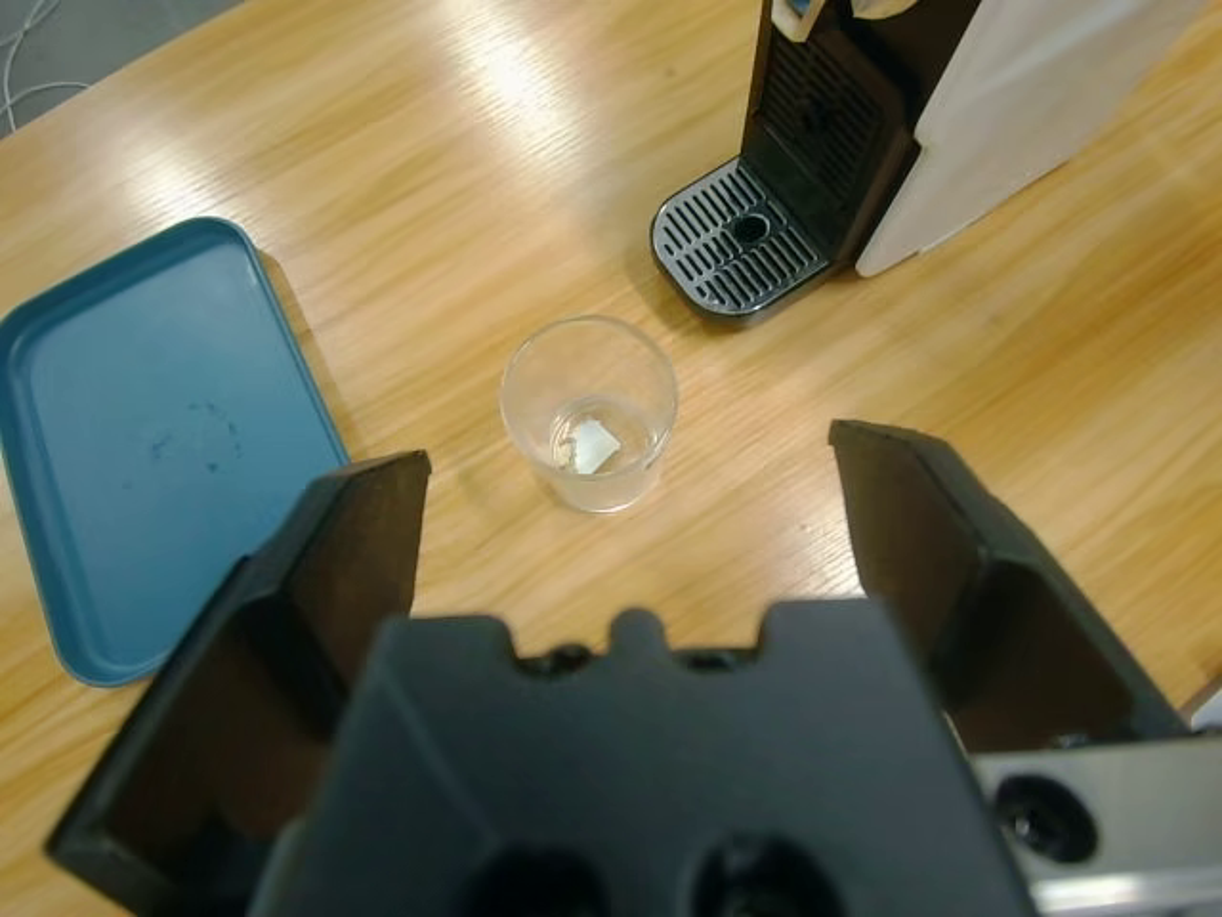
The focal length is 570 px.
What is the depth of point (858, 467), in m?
0.112
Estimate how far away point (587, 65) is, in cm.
36.2
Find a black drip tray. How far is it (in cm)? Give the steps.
Position in the image: (728, 243)
Endpoints: (686, 190), (777, 303)
Apparent size = sqrt((777 - 686)^2 + (303 - 190)^2) = 145 px
Actual size ≈ 8.2 cm
Distance = focal length * actual size / apparent size = 570 * 8.2 / 145 = 32.2 cm
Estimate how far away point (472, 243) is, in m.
0.336
